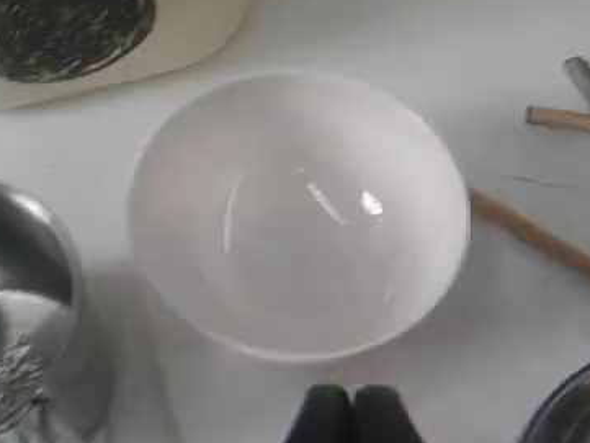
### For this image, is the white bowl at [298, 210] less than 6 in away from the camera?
no

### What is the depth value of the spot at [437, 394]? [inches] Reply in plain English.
The range from the camera to the spot at [437, 394] is 11.5 in.

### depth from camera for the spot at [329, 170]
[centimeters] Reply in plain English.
Relative to the camera, the spot at [329, 170] sits at a depth of 33.9 cm.

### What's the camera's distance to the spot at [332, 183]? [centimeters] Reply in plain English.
Relative to the camera, the spot at [332, 183] sits at a depth of 33.7 cm.

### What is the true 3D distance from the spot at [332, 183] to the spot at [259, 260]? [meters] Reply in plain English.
The vector from the spot at [332, 183] to the spot at [259, 260] has a length of 0.048 m.

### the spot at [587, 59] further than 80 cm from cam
no

